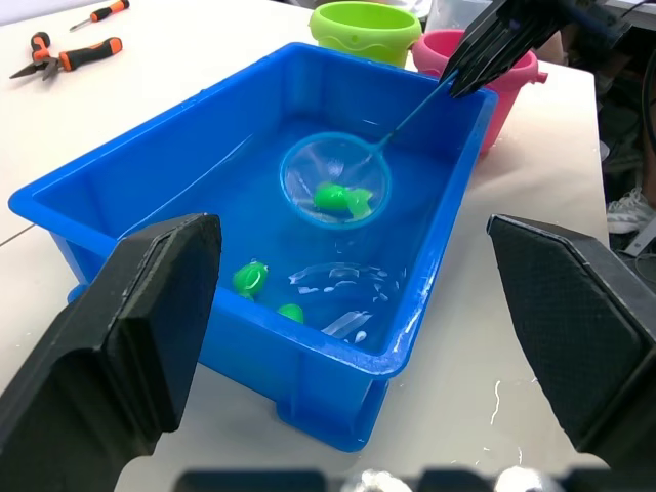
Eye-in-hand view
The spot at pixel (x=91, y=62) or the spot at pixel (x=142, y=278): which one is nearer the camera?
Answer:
The spot at pixel (x=142, y=278)
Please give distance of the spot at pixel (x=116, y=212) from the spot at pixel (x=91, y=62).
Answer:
Around 37.5 centimetres
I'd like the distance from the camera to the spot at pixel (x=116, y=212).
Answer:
Around 22.7 centimetres
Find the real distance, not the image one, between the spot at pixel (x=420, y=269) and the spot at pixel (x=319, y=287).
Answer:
Around 7.6 centimetres
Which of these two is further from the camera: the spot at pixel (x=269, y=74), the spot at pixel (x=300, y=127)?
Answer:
The spot at pixel (x=300, y=127)
